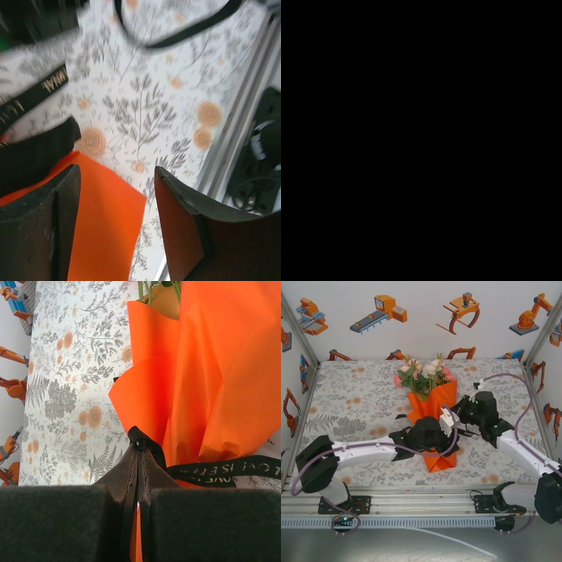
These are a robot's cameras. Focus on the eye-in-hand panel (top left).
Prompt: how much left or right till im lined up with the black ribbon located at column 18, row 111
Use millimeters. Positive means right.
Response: -105

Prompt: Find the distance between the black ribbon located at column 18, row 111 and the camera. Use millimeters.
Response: 241

